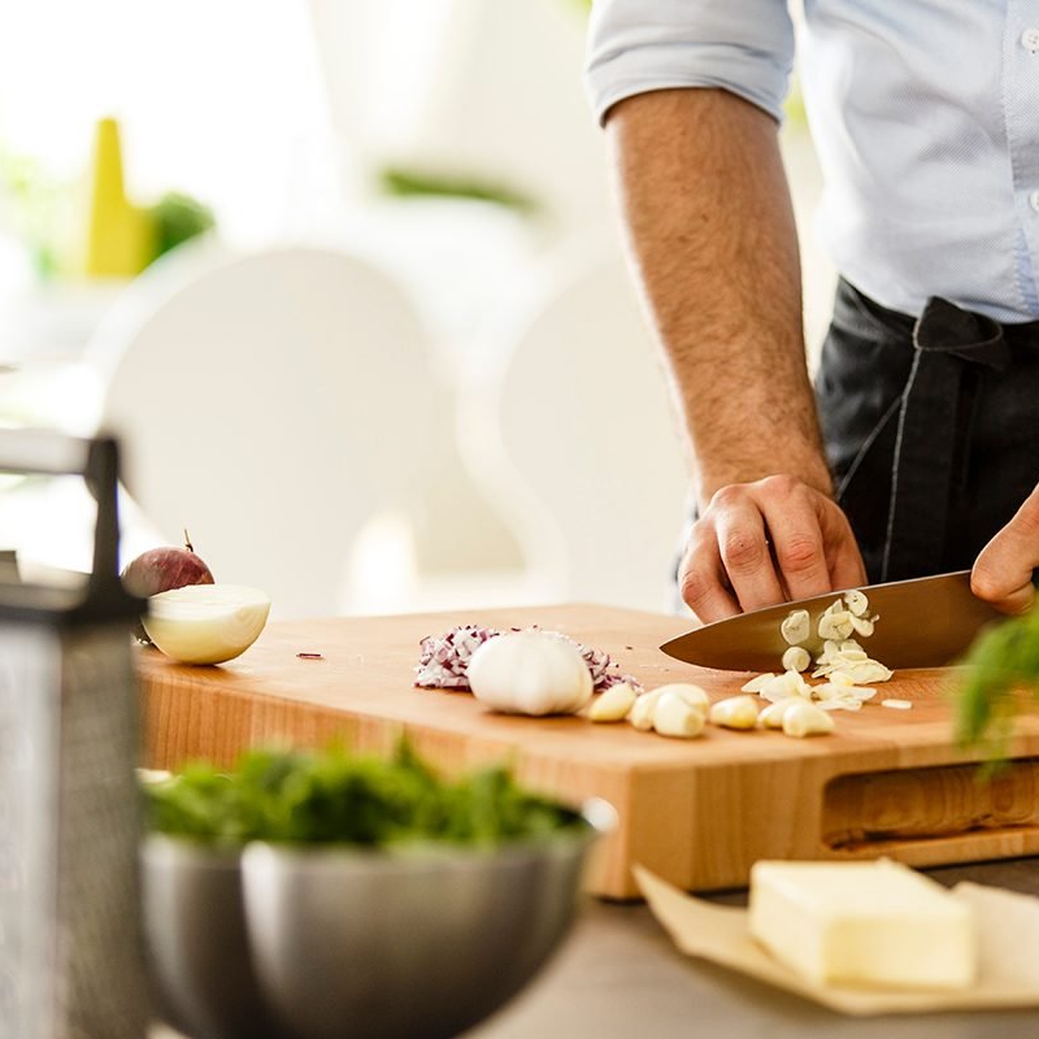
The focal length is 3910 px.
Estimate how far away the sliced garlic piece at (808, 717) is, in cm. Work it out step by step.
Edges: (781, 724), (835, 724)
Real size ≈ 2.3 cm
Size in pixels = 835 - 781 = 54 px
Depth = focal length * real size / size in pixels = 3910 * 2.3 / 54 = 166.5 cm
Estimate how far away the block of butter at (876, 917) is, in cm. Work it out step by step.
Edges: (747, 923), (974, 923)
Real size ≈ 8.2 cm
Size in pixels = 974 - 747 = 227 px
Depth = focal length * real size / size in pixels = 3910 * 8.2 / 227 = 141.2 cm
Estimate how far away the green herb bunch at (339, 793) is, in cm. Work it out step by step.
Edges: (145, 821), (579, 810)
Real size ≈ 15.0 cm
Size in pixels = sqrt((579 - 145)^2 + (821 - 810)^2) = 434 px
Depth = focal length * real size / size in pixels = 3910 * 15.0 / 434 = 135.1 cm
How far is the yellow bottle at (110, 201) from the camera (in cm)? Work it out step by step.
Edges: (114, 118), (104, 279)
Real size ≈ 19.4 cm
Size in pixels = sqrt((114 - 104)^2 + (279 - 118)^2) = 161 px
Depth = focal length * real size / size in pixels = 3910 * 19.4 / 161 = 471.1 cm
